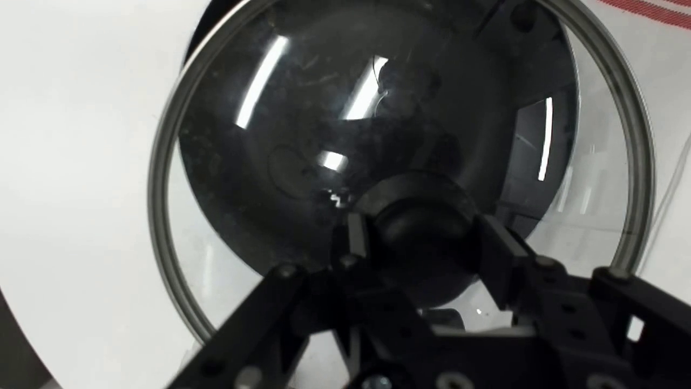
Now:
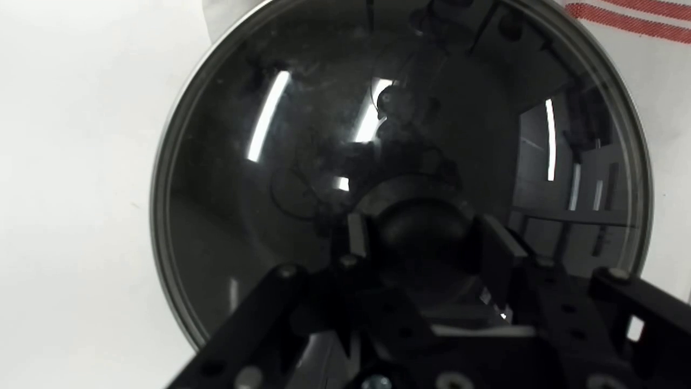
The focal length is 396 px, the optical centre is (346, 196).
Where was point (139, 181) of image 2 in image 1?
[160, 95]
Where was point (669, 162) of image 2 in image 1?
hidden
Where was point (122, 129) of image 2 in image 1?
[150, 46]
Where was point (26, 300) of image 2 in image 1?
[56, 188]
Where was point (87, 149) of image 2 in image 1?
[118, 61]
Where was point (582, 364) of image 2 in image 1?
on the gripper
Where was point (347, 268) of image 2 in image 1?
on the gripper
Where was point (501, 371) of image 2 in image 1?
on the gripper
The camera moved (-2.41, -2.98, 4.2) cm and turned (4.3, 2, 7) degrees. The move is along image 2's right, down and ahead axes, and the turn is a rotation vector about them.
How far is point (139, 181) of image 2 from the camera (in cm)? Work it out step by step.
Same point in image 1: (160, 95)
Lens distortion: small
With the camera's turn undone = (160, 95) rotated by (-4.3, -2, -7) degrees = (136, 149)
Disparity in y = 149 - 181 = -32 px
Pixels from centre = 149 - 196 = -47 px
Depth = (focal length * move down - pixels from centre * move ahead) / disparity = (396 * (-2.98) - (-47) * 4.2) / (-32) = (-1180.08 - (-197.4)) / (-32) = -982.68 / (-32) = 30.7 cm
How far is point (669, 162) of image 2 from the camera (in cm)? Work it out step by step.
Same point in image 1: hidden, so can't triangulate
Depth by eye: about 31.3 cm
